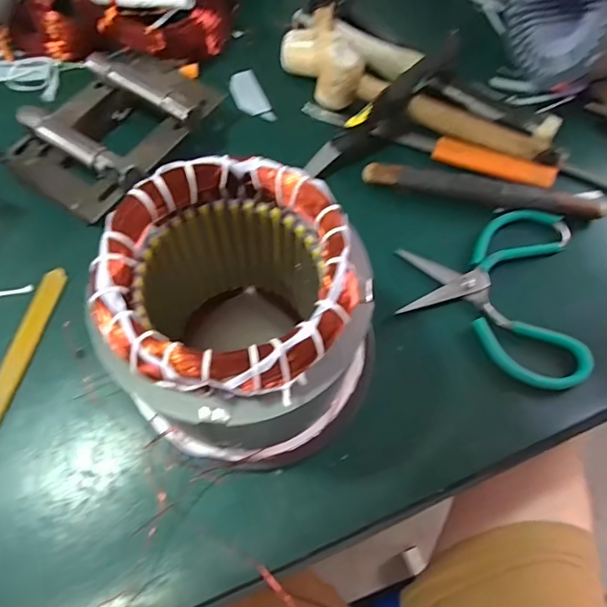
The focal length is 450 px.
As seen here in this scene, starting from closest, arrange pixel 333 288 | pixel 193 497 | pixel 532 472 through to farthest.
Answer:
1. pixel 333 288
2. pixel 193 497
3. pixel 532 472

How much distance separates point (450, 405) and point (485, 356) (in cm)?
5.3

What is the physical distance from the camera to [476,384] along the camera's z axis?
1.239 feet

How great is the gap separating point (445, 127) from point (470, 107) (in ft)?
0.135

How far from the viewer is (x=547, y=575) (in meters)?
0.481

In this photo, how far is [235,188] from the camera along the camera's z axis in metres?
0.270

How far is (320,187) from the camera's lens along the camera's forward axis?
0.244 meters

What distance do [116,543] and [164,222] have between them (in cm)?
23.9

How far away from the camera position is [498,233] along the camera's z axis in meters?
0.444

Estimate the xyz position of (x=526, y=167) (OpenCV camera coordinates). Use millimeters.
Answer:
(224, -136, 462)

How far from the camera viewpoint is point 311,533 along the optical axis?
326 millimetres

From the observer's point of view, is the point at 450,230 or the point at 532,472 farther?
the point at 532,472

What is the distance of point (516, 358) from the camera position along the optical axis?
384mm

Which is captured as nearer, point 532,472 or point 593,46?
point 593,46

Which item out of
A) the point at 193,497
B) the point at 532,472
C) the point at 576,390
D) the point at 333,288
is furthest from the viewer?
the point at 532,472

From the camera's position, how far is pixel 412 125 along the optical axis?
488 mm

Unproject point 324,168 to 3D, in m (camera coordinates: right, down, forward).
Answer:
(0.021, -0.138, 0.464)

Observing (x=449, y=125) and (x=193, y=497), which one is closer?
(x=193, y=497)

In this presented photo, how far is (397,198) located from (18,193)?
392mm

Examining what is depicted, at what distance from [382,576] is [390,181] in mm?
914

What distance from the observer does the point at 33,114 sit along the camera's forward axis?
0.444 meters

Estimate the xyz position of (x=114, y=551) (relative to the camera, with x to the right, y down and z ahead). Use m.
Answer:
(-0.138, 0.181, 0.319)

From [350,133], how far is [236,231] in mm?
200
